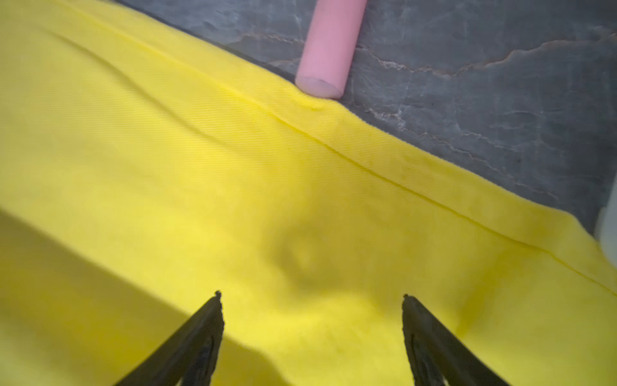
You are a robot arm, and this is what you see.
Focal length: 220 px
Q: In the end effector's frame, what displacement reaches the yellow cloth at [187, 180]? (in inches) Just the number. Use signs: + is right and down and forward.
A: -2.8, -1.5, 2.0
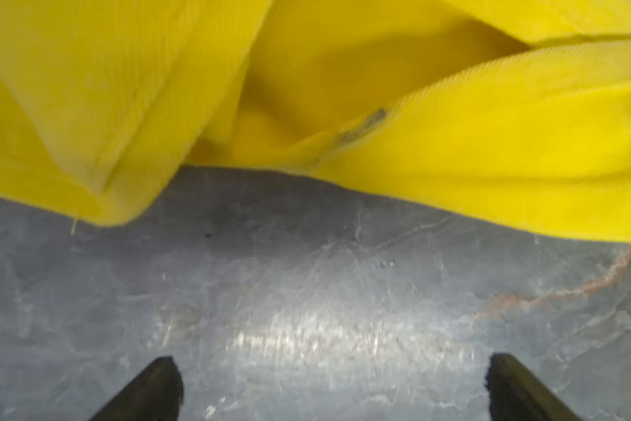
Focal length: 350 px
Q: In the end effector's frame, what displacement reaches the yellow cloth at [374, 30]? (in inches) Just the number. Count right and down and forward as positive.
A: 0.7, -2.9, 3.1
